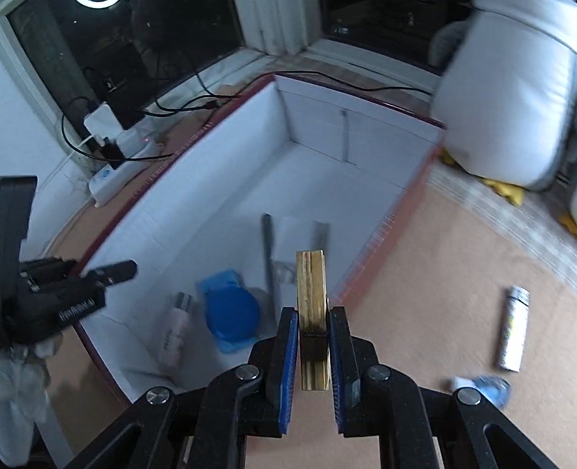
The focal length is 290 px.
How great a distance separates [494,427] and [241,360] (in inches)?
8.77

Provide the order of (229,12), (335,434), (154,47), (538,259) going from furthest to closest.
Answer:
(229,12)
(154,47)
(538,259)
(335,434)

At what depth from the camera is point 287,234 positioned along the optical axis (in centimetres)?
27.1

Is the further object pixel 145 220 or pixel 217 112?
pixel 217 112

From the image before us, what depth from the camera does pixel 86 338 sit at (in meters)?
0.17

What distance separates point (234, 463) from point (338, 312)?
2.88 inches

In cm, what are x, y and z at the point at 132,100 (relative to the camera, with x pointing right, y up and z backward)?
(-22.6, 19.0, -34.4)

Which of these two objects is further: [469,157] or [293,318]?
[469,157]

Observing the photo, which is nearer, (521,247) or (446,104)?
(521,247)

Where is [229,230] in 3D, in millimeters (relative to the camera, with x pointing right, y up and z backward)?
(-64, 4, -310)

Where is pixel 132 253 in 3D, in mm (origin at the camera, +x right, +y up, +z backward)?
(-148, -17, -249)

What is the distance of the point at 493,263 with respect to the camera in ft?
0.79

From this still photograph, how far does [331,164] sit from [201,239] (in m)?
0.17

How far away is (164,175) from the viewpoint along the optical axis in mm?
239

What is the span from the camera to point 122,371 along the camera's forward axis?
0.17 meters

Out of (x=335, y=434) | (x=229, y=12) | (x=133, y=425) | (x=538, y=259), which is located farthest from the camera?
(x=229, y=12)

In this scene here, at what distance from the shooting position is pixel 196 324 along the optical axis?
263 millimetres

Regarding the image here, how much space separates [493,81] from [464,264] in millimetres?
187

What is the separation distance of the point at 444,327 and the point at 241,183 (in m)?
0.26

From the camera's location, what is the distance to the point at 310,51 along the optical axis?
0.49m

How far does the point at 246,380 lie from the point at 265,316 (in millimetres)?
185

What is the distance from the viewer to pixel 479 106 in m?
0.23

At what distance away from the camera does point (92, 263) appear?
8.27 inches
